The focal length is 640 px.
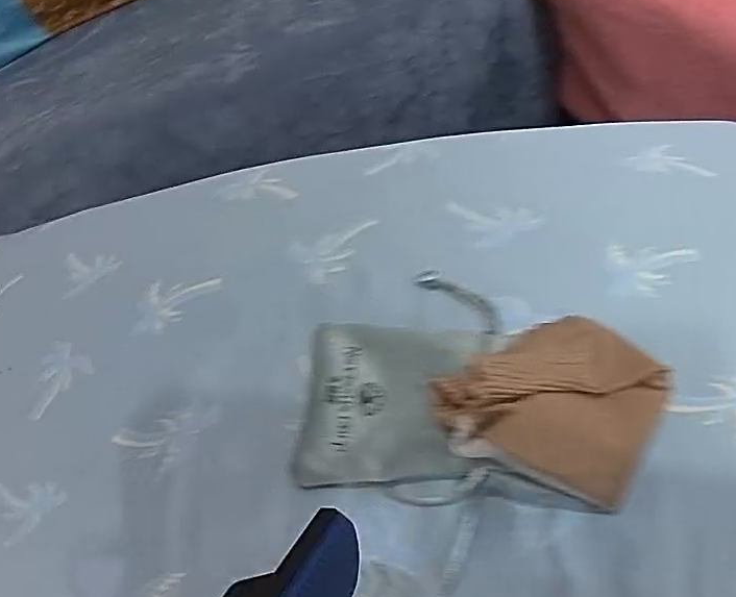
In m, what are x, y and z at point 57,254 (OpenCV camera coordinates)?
(-0.217, -0.032, 0.405)

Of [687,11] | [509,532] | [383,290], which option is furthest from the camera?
[687,11]

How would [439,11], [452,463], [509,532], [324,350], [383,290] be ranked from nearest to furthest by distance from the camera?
[509,532]
[452,463]
[324,350]
[383,290]
[439,11]

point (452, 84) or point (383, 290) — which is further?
point (452, 84)

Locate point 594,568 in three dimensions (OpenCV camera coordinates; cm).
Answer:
(7.8, 9.8, 20.6)

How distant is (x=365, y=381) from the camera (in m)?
0.28

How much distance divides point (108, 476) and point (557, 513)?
0.20 meters

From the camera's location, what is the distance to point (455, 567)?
219mm

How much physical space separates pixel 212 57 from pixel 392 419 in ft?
1.52

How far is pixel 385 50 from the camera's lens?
1.941 ft

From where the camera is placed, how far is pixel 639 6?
491mm

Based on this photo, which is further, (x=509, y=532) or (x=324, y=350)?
(x=324, y=350)

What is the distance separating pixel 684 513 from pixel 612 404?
0.05m

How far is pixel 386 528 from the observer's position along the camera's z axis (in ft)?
0.77

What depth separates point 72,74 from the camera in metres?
0.64

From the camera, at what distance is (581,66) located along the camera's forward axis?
0.62 metres

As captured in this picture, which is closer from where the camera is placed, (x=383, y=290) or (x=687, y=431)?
(x=687, y=431)

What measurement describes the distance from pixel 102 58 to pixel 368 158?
0.44 m

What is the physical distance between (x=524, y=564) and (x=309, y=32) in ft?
1.77

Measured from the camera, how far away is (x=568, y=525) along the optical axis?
22.0 cm

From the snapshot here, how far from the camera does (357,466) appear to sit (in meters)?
0.25

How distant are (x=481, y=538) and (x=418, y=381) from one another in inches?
3.01

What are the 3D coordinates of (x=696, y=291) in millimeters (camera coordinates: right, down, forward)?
(160, -5, 284)
